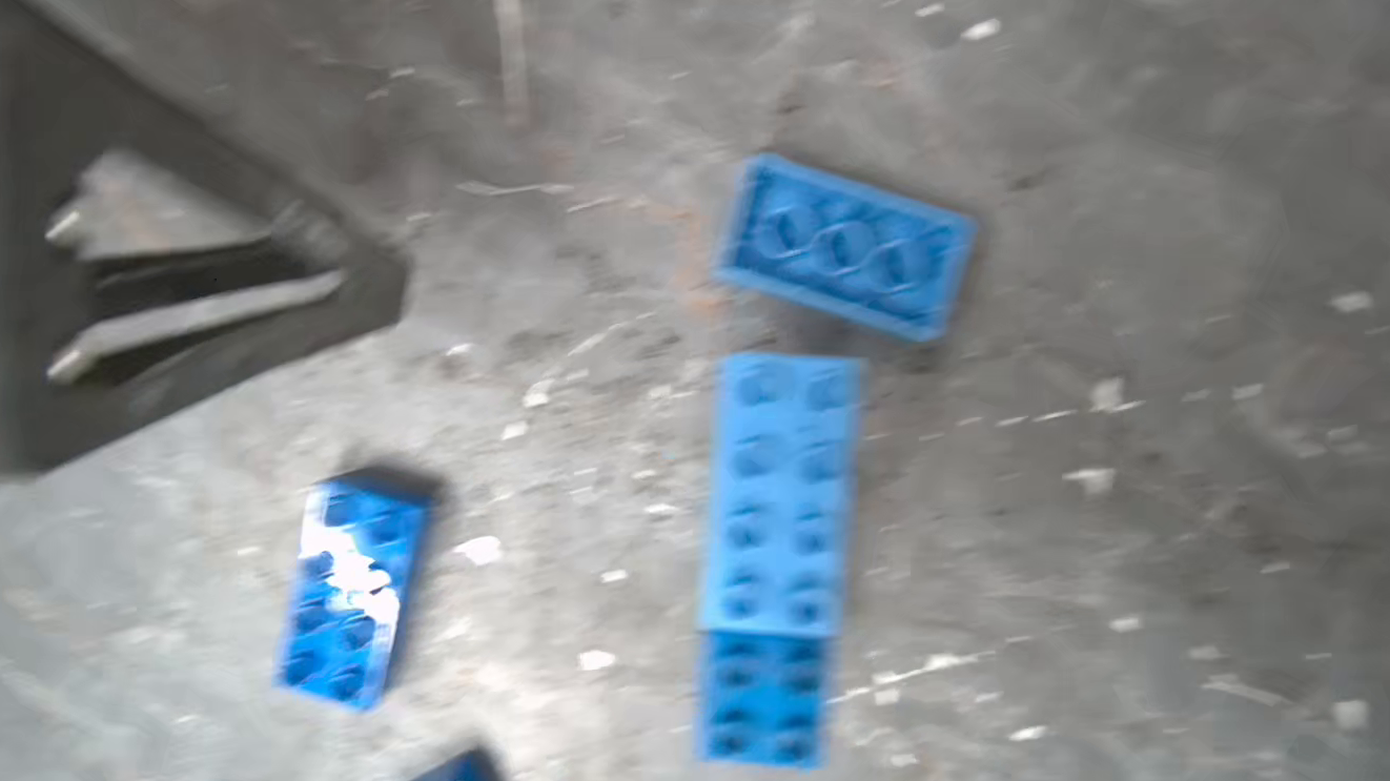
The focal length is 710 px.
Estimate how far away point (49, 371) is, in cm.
11.6
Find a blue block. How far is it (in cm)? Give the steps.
Position in the image: (839, 246)
Endpoints: (733, 213), (959, 285)
Size in the image = sqrt((959 - 733)^2 + (285 - 213)^2) = 237 px
Real size ≈ 6.7 cm
Depth = focal length * real size / size in the image = 710 * 6.7 / 237 = 20.1 cm
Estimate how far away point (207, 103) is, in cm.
22.2
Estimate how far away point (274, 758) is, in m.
0.244
